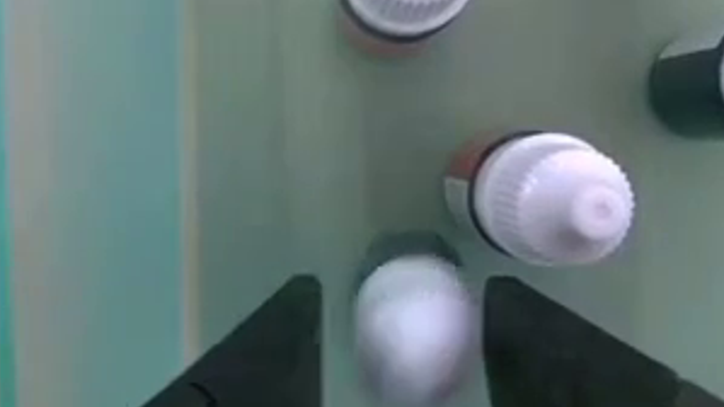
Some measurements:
d(the small white-capped bottle located at (412, 320), the teal tray located at (90, 127)) (cm) = 7
the teal tray located at (90, 127)/the small white-capped bottle located at (412, 320) closer to camera = small white-capped bottle
